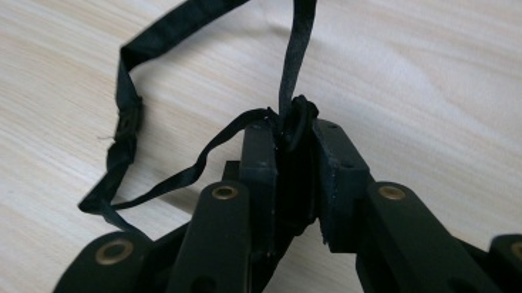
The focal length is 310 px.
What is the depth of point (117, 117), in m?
0.156
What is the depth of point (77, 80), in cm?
16.2
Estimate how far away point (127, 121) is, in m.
0.153
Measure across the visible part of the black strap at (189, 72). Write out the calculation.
Actual size ≈ 7.1 cm
Endpoints: (156, 22), (231, 137)
Size in pixels = √((231 − 156)² + (137 − 22)²) = 137 px
